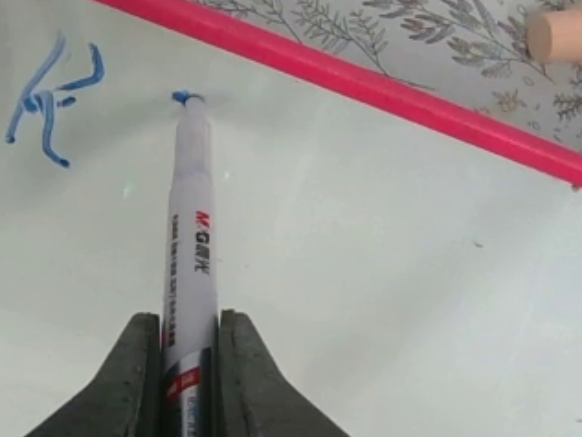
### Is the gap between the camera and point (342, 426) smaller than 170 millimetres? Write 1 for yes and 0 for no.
0

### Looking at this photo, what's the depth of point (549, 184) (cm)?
approx. 19.7 centimetres

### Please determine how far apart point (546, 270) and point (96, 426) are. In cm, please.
approx. 15.4 centimetres

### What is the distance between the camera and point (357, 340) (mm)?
approx. 239 millimetres

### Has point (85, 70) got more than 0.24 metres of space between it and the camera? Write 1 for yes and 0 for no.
0

